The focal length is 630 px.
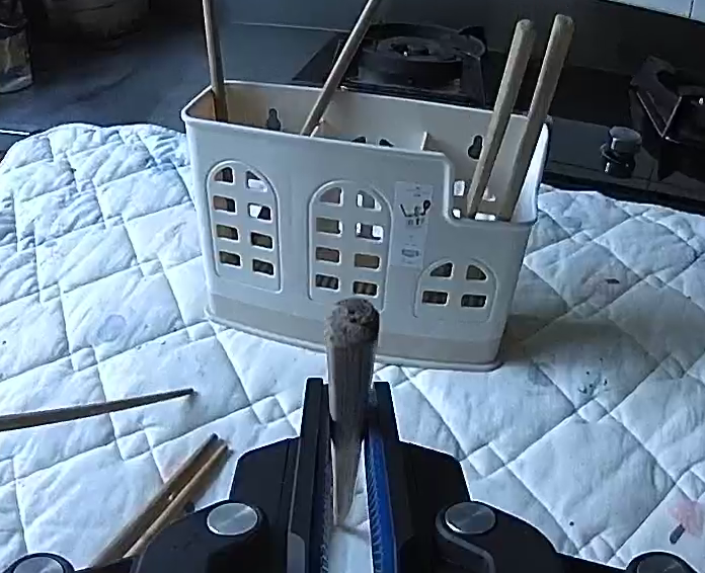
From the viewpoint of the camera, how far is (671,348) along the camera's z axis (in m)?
0.393

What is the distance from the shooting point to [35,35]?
0.929 m

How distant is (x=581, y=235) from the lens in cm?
50.1

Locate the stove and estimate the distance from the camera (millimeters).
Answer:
(694,132), 710 millimeters

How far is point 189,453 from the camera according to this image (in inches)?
12.54

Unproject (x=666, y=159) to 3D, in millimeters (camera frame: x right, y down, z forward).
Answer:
(384, -149, 684)

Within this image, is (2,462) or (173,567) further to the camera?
(2,462)

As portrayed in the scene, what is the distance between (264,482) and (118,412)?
0.893 feet

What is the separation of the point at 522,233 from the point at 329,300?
117mm

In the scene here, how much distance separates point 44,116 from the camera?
71.5 cm

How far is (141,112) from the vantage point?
0.721 meters

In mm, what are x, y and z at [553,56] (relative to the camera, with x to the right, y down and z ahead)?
(74, -83, 209)

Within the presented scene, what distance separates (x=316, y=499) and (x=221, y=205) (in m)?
0.278

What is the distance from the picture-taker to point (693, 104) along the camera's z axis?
0.704m

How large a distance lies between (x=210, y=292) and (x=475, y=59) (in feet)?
1.696

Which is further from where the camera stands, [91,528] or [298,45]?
[298,45]

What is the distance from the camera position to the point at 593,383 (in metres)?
0.367

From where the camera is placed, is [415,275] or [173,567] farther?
[415,275]
